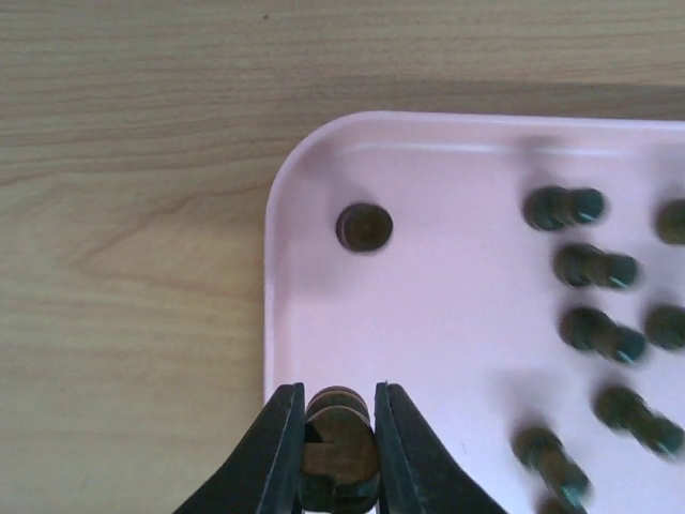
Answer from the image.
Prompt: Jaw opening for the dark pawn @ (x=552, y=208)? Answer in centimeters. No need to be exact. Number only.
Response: 1

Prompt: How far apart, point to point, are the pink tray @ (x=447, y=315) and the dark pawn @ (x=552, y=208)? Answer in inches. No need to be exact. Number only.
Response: 2

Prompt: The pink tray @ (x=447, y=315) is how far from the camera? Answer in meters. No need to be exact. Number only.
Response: 0.14

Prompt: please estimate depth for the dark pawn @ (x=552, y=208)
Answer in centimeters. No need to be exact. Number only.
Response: 13

